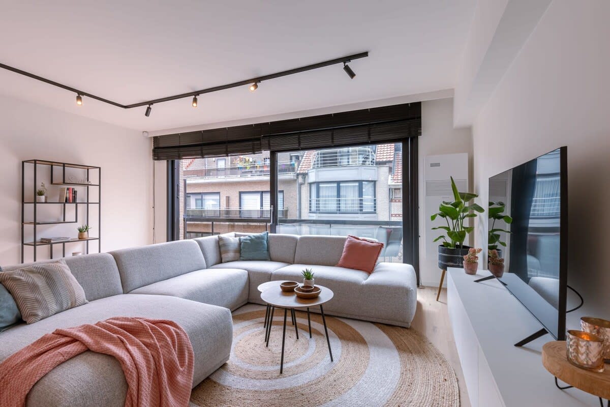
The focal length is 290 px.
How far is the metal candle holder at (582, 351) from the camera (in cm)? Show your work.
Endpoints: (584, 331), (584, 369)
True span ~ 10.4 cm
Apparent span = 369 - 331 = 38 px
Depth = focal length * true span / apparent span = 290 * 10.4 / 38 = 79.4 cm
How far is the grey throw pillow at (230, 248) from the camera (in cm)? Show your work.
Endpoints: (229, 234), (229, 262)
True span ~ 35.6 cm
Apparent span = 262 - 234 = 28 px
Depth = focal length * true span / apparent span = 290 * 35.6 / 28 = 368.7 cm
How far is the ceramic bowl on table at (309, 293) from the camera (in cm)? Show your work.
Endpoints: (294, 291), (320, 291)
True span ~ 19.3 cm
Apparent span = 320 - 294 = 26 px
Depth = focal length * true span / apparent span = 290 * 19.3 / 26 = 215.3 cm
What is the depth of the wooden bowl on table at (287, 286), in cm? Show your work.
Endpoints: (279, 285), (298, 285)
True span ~ 14.9 cm
Apparent span = 298 - 279 = 19 px
Depth = focal length * true span / apparent span = 290 * 14.9 / 19 = 227.4 cm
